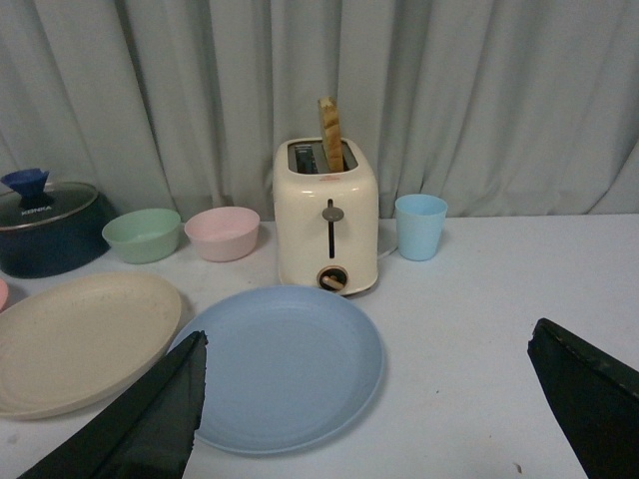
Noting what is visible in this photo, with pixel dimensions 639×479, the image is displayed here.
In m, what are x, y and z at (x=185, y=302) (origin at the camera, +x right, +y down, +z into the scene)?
(-0.180, 0.078, 0.530)

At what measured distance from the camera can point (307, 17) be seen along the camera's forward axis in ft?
1.757

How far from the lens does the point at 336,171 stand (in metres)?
0.513

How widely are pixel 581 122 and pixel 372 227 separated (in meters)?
0.398

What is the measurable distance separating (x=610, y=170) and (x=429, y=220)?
0.360 meters

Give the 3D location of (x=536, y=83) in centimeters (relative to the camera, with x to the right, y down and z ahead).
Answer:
(32.0, -23.8, 58.1)

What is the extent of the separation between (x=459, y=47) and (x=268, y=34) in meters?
0.265

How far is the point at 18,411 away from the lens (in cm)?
36.7

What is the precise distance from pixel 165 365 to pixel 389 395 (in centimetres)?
34.9

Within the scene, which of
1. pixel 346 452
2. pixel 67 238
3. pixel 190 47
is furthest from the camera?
pixel 67 238

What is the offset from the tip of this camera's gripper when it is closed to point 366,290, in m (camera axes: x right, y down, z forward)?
(0.056, 0.041, 0.442)

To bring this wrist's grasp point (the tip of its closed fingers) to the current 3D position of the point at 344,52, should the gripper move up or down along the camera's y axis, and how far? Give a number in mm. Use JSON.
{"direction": "up", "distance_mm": 291}

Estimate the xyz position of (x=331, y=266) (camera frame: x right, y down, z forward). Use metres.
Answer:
(0.015, 0.028, 0.491)

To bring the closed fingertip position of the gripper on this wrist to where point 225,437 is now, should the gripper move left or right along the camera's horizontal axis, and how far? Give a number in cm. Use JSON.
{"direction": "left", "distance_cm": 9.1}

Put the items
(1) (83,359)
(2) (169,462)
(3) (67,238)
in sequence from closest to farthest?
(2) (169,462) < (1) (83,359) < (3) (67,238)

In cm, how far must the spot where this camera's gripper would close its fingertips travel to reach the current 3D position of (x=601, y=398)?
5.3

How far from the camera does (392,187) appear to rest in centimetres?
68.2

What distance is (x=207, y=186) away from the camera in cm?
67.5

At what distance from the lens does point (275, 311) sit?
494 mm

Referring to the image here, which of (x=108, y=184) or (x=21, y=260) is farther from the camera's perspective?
(x=108, y=184)

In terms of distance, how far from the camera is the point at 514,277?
561 millimetres

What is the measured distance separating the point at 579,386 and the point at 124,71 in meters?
0.648

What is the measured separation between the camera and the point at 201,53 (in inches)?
21.94

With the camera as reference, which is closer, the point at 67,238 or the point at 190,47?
the point at 190,47

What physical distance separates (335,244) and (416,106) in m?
0.270

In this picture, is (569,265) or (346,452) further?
(569,265)

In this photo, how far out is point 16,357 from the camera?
44.1 centimetres
